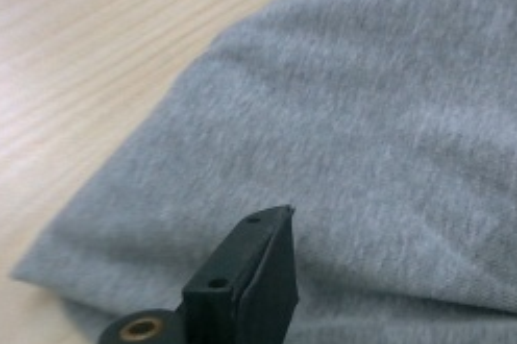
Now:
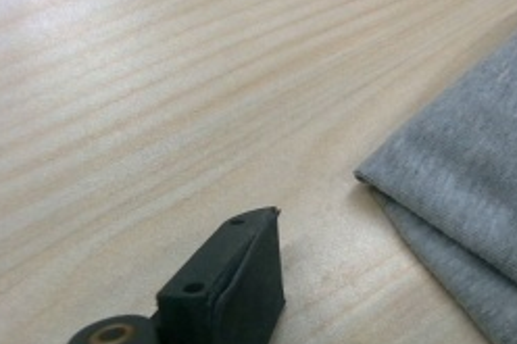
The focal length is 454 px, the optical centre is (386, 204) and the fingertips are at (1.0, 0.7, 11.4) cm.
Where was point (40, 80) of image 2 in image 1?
out of view
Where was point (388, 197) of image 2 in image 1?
[52, 292]
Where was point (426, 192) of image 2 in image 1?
[78, 276]
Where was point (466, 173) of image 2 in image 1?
[110, 248]
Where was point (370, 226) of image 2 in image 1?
[32, 326]
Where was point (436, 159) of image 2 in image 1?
[84, 243]
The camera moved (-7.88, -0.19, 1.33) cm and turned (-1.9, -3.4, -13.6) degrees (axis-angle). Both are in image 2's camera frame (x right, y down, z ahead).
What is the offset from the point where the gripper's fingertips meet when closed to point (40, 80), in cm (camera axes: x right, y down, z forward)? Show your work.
Same point in image 1: out of view, so can't triangulate
Depth ≈ 12.5 cm
Right of the camera = (x - centre x) * depth / focal length = (40 - 386) * 12.5 / 454 = -9.5 cm
Down from the camera = (y - centre y) * depth / focal length = (80 - 204) * 12.5 / 454 = -3.4 cm
From the fingertips = (right, down, depth) - fingertips = (-9.5, -3.4, 12.5) - (1.0, 0.7, 11.4) = (-10.5, -4.1, 1.1) cm
Would the fingertips close on that exact spot? no
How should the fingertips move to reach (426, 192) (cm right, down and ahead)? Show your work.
Same point in image 1: (78, 276)
Lens distortion: small
Corrected for the turn = (78, 276) rotated by (1.9, 3.4, 13.6) degrees = (110, 190)
Shift in x = 110 - 426 = -316 px
Pixels from centre = 110 - 386 = -276 px
Depth = (focal length * move right - pixels from centre * move ahead) / shift = (454 * (-7.88) - (-276) * 1.33) / (-316) = (-3577.52 - (-367.08)) / (-316) = -3210.44 / (-316) = 10.2 cm
Right of the camera = (x - centre x) * depth / focal length = (426 - 386) * 10.2 / 454 = 0.9 cm
Down from the camera = (y - centre y) * depth / focal length = (192 - 204) * 10.2 / 454 = -0.3 cm
From the fingertips = (right, down, depth) - fingertips = (0.9, -0.3, 10.2) - (1.0, 0.7, 11.4) = (-0.1, -1.0, -1.2) cm
Would the fingertips close on that exact spot? maybe
